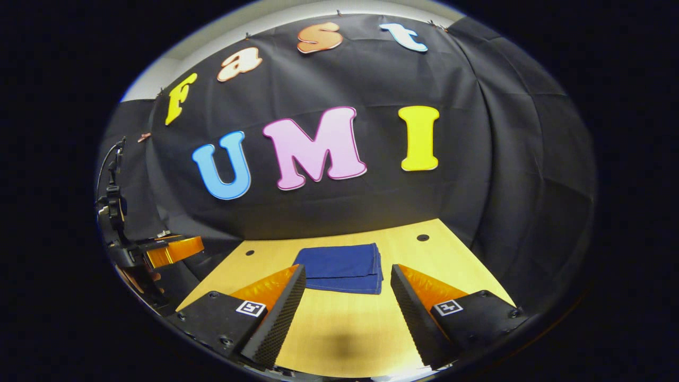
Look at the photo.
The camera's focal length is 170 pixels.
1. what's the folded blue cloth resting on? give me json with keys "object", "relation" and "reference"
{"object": "folded blue cloth", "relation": "on", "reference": "wooden table"}
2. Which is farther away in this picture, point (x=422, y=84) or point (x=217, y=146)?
Point (x=217, y=146).
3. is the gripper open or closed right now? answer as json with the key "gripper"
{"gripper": "open"}
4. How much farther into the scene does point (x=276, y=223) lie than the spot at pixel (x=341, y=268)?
0.189 m.
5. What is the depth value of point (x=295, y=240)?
0.782 m.
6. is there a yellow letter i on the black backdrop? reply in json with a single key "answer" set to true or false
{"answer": true}
